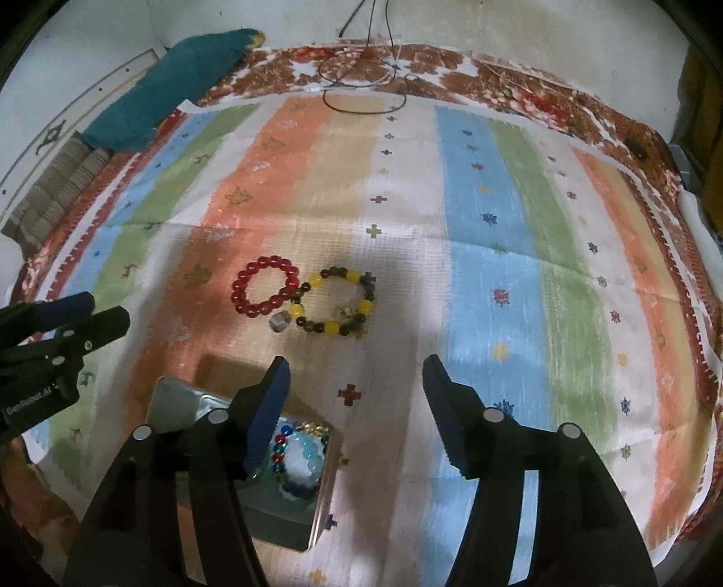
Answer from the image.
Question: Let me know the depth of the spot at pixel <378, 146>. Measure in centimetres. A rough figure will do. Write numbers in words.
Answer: thirty-nine centimetres

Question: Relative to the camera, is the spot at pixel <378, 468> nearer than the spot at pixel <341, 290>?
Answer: yes

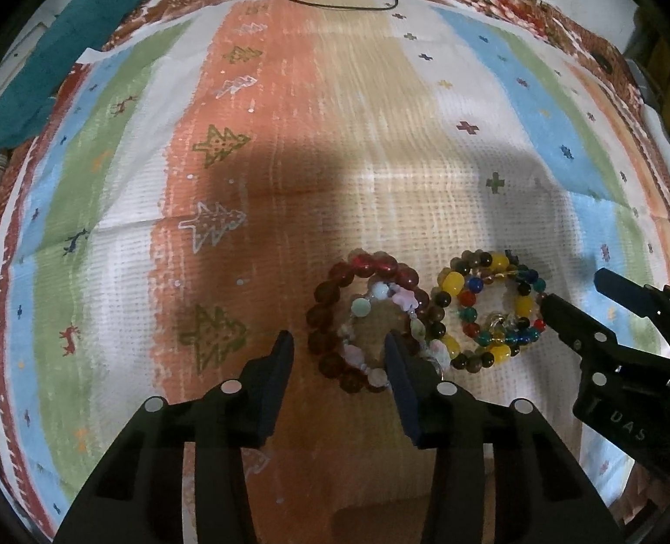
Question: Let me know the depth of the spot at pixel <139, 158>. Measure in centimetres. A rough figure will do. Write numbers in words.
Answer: sixteen centimetres

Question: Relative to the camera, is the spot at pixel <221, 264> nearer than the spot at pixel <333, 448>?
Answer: no

